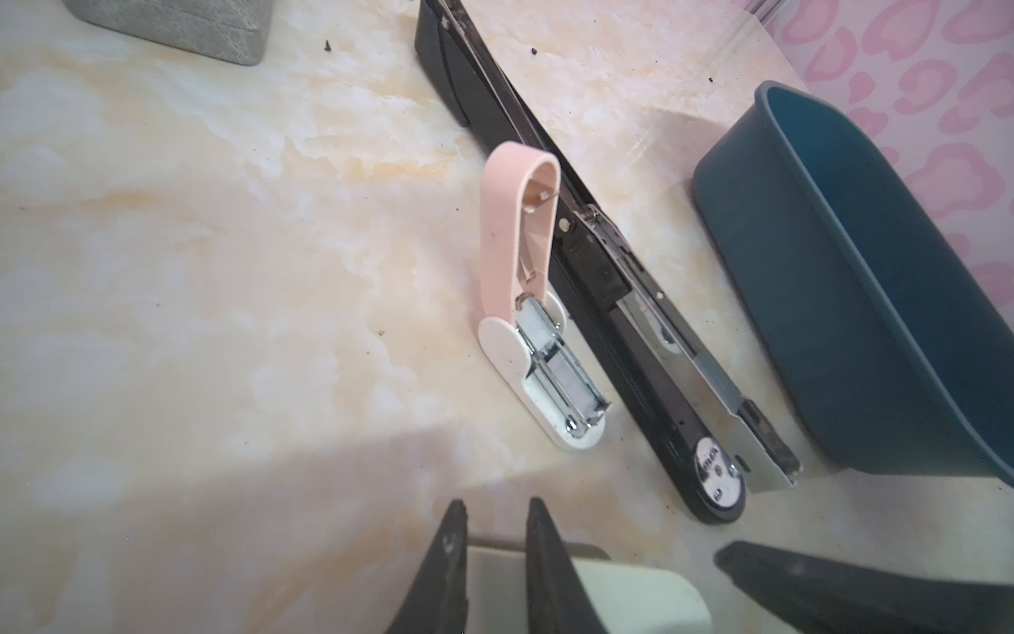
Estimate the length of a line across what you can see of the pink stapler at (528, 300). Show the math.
Real size ≈ 10.7 cm
Opposite edges: (496, 147), (560, 446)
Apparent size = sqrt((560 - 496)^2 + (446 - 147)^2) = 306 px
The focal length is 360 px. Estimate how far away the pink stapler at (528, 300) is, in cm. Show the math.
Depth = focal length * real size / apparent size = 360 * 10.7 / 306 = 12.6 cm
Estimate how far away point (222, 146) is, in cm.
14.1
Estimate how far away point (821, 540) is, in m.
0.186
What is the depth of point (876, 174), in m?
0.276
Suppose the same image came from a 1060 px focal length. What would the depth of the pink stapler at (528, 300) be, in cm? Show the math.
Depth = focal length * real size / apparent size = 1060 * 10.7 / 306 = 37.1 cm
